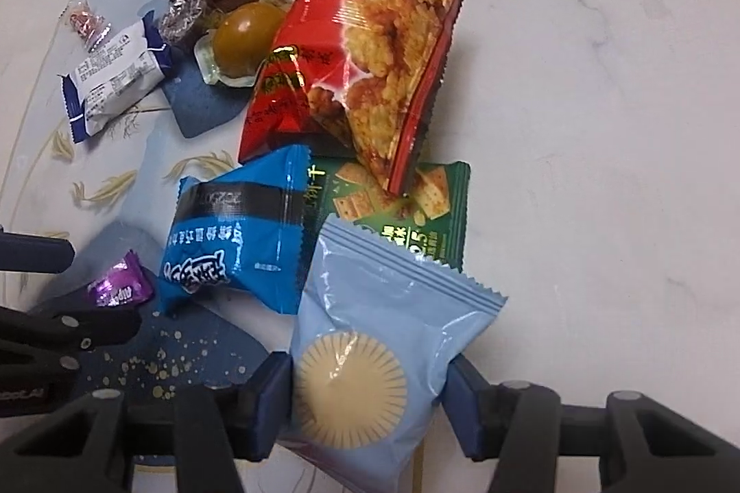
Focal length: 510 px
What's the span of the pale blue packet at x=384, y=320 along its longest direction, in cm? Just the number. 6.7
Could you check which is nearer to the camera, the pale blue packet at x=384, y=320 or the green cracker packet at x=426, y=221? pale blue packet
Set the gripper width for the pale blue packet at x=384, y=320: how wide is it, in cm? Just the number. 4.6
